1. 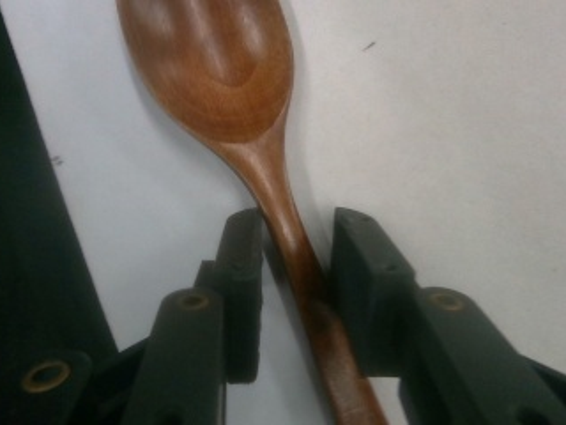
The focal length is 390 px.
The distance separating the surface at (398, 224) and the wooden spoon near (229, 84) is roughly 62mm.
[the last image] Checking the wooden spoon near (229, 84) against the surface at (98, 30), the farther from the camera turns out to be the surface at (98, 30).
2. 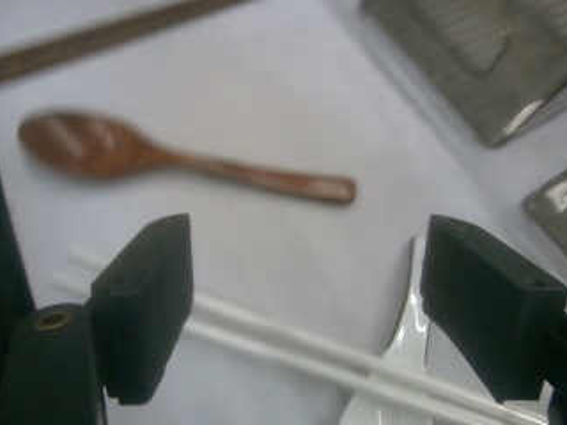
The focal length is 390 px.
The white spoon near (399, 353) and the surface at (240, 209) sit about 109mm from each other.
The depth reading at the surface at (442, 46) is 242mm.
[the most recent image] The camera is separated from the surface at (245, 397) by 174mm.
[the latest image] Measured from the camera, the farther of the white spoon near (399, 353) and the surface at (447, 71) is the surface at (447, 71).
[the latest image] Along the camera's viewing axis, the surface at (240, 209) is 212mm out.
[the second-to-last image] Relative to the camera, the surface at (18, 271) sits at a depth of 115mm.
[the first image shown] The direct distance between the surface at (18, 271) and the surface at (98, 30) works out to 78mm.
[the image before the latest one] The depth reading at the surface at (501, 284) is 114mm.
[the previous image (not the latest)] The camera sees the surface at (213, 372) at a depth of 51mm.
